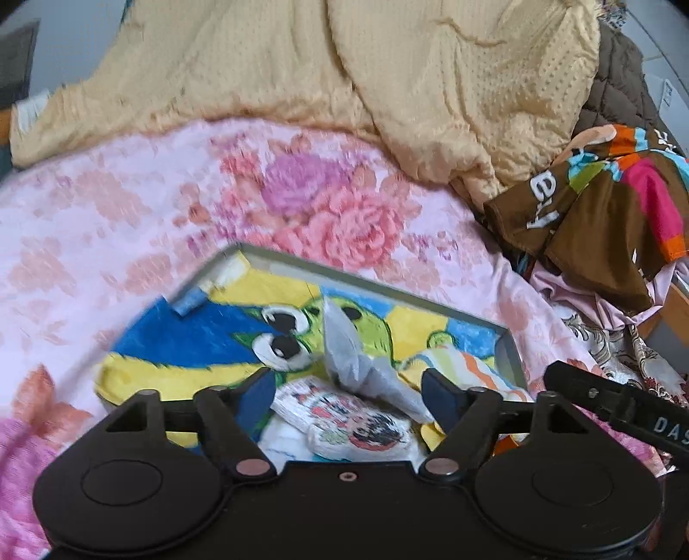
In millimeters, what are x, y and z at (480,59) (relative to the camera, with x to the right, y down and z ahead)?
(325, -582, 578)

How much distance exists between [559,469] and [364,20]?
2.675 feet

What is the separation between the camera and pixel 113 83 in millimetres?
451

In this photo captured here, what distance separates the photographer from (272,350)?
29.3 centimetres

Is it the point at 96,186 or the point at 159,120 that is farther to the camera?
the point at 159,120

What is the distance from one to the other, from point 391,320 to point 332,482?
0.308 meters

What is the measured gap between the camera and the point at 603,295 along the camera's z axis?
1.193 ft

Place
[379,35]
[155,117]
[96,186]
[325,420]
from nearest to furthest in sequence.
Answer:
1. [325,420]
2. [96,186]
3. [155,117]
4. [379,35]

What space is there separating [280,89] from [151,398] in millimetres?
540

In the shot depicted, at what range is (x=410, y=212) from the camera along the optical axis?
49.2cm

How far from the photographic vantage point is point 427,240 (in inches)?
18.69

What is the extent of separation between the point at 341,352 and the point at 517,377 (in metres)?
0.220

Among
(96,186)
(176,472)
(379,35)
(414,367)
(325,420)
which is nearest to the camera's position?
(176,472)

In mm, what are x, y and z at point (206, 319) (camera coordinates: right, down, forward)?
(-139, 22, 294)

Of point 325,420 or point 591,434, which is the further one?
point 325,420

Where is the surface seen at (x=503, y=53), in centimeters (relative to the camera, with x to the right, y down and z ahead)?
(36.9, -58.1, 53.4)

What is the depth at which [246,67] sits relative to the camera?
468 mm

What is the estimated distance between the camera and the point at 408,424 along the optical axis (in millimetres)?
206

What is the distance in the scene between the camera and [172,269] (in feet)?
0.992

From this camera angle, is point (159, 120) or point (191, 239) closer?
point (191, 239)

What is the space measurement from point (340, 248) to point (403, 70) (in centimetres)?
46.8

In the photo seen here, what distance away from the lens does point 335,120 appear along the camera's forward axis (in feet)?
1.622

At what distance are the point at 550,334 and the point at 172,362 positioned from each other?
1.431 feet
